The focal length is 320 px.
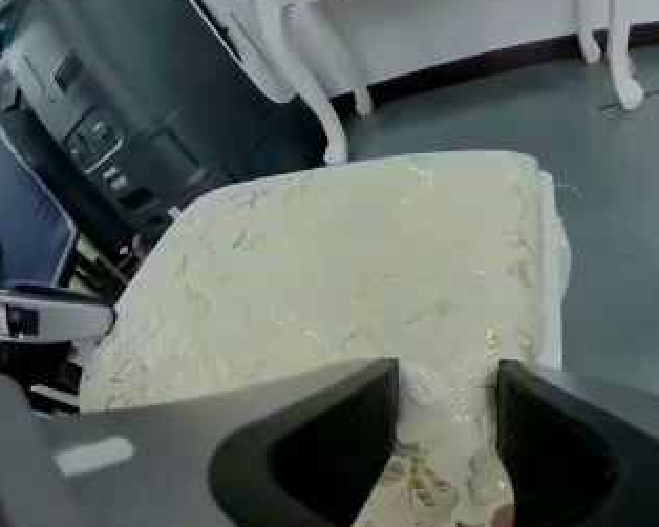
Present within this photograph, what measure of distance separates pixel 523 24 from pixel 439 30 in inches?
12.73

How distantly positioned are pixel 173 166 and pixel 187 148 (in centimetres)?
6.6

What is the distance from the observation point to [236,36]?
87.3 centimetres

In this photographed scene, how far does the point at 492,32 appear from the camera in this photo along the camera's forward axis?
2.860ft

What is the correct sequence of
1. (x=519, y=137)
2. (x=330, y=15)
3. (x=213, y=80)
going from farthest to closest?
(x=330, y=15) → (x=213, y=80) → (x=519, y=137)

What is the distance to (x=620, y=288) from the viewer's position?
0.383 m

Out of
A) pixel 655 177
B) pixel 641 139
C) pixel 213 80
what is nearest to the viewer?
pixel 655 177

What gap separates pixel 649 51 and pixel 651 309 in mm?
1098

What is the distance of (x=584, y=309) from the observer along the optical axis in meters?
0.410

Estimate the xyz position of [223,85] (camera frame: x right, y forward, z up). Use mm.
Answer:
(-327, 852, 482)

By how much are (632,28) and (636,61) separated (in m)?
0.174

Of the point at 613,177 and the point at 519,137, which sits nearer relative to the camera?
the point at 613,177

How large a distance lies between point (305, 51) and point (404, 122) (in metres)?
0.511

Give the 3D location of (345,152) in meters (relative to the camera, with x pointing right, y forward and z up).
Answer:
(0.040, 1.059, 0.375)

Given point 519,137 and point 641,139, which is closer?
point 641,139

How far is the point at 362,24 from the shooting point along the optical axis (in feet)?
3.389

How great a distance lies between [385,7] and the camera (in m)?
0.949

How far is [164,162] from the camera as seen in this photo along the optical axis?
0.812 metres

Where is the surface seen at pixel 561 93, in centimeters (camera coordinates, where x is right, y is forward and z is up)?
(70.6, 72.9, 54.5)

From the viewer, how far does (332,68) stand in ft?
3.881

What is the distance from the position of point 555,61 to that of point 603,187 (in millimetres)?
746

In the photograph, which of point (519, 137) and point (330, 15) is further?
point (330, 15)

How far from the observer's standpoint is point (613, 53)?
0.473m
